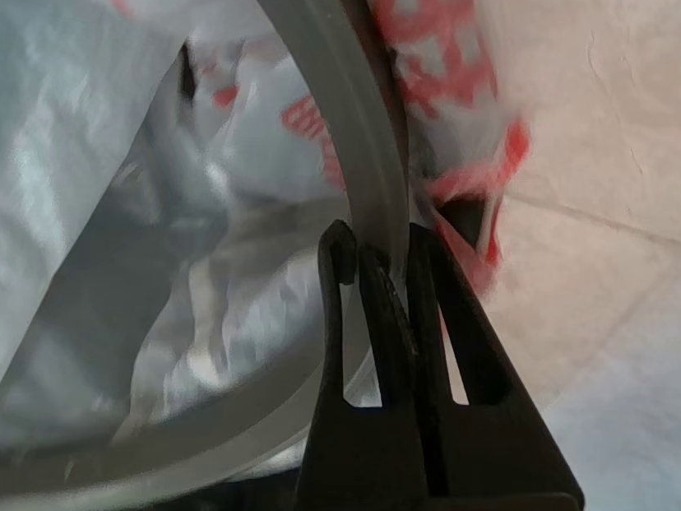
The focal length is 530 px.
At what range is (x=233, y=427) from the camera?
0.174m

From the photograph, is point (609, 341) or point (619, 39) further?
point (609, 341)

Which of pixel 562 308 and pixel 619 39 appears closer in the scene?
pixel 619 39

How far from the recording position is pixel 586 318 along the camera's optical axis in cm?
48.2

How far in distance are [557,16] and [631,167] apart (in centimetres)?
12.7

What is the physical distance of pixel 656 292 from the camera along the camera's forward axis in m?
0.450

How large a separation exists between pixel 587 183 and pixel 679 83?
8.8 cm

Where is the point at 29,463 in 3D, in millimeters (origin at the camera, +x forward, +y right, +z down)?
(199, -117, 78)

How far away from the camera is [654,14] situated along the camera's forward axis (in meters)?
0.315

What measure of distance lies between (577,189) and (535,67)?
0.343 feet

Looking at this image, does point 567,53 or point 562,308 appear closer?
point 567,53

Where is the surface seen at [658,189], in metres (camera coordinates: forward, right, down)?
(0.389, 0.238, -0.049)

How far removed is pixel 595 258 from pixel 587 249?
0.48 inches

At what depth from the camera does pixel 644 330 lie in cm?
47.9

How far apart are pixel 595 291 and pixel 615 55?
21.0cm

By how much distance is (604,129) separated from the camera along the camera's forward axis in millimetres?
366

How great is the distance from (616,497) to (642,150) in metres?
0.506

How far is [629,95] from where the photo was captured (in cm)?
34.8

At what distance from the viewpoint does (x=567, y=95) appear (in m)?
0.355

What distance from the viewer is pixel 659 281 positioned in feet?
1.449

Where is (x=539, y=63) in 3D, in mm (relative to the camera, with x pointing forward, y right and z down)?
(345, 131, -126)
